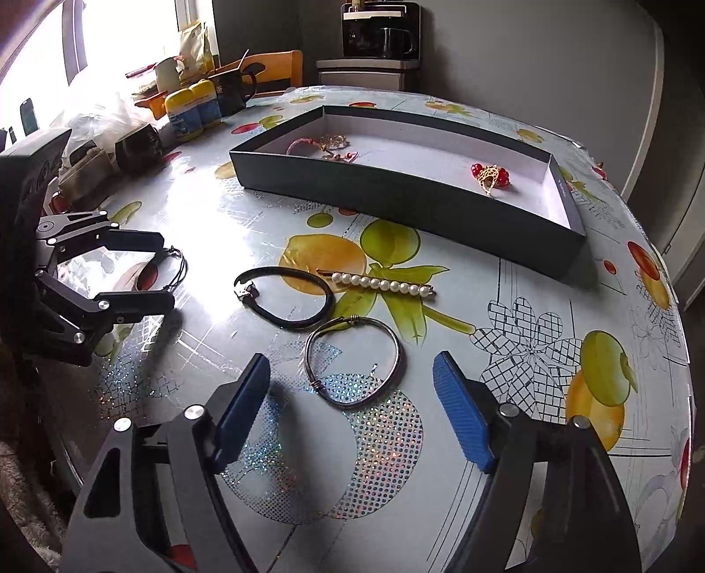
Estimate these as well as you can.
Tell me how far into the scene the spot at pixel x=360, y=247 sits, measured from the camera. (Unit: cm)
17.9 cm
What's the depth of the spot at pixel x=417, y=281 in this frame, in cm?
15.8 cm
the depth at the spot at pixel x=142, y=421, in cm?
10.3 cm
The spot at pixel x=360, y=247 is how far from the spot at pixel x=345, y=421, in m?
0.110 m
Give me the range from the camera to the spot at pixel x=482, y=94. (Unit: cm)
96.5 cm
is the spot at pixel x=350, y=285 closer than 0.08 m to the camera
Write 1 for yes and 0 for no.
0
